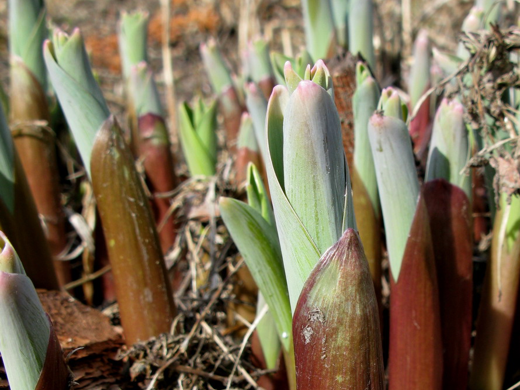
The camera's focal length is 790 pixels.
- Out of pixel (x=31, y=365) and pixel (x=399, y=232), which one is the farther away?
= pixel (x=399, y=232)
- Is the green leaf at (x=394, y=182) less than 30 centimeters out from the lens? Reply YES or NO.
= YES.
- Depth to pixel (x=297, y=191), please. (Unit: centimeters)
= 17.0
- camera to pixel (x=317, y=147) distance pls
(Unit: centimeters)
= 16.6
